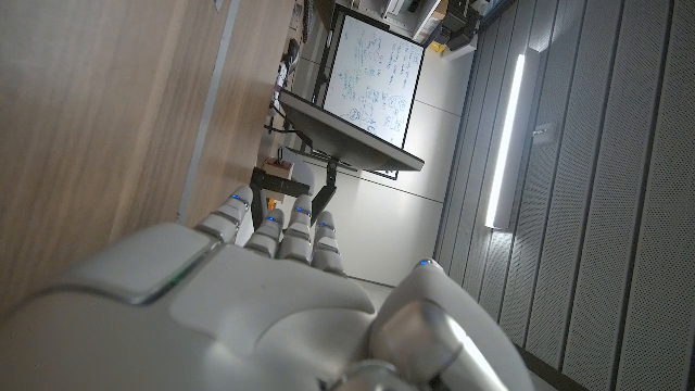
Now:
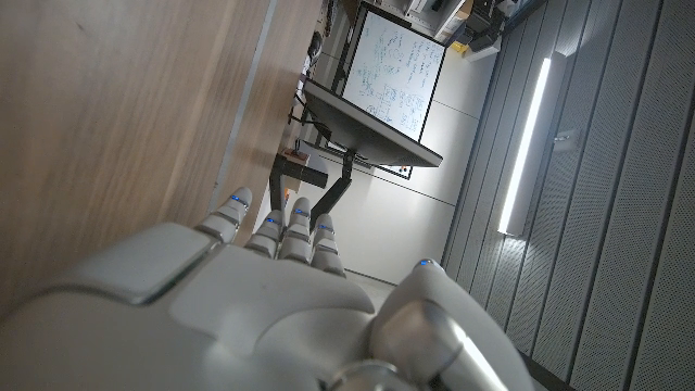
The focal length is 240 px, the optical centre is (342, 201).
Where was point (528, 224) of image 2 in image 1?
[513, 217]
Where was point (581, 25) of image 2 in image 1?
[551, 22]
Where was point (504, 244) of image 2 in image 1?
[492, 239]
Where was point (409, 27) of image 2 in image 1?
[388, 29]
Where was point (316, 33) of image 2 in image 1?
[292, 40]
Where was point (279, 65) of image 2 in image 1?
[248, 76]
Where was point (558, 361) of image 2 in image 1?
[550, 351]
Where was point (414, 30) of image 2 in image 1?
[392, 32]
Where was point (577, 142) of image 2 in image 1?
[554, 135]
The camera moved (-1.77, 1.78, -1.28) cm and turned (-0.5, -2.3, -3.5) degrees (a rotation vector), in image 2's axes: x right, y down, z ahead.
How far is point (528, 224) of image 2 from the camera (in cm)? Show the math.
In image 1: (513, 217)
Lens distortion: small
Corrected for the turn = (513, 217) rotated by (0.5, 2.3, 3.5) degrees = (527, 226)
Disparity in y = 226 - 224 = 2 px, too small to triangulate
Depth ≈ 159.5 cm
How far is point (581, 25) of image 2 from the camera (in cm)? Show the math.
In image 1: (551, 22)
Lens distortion: small, but non-square pixels can throw off triangulation
Depth ≈ 162.2 cm
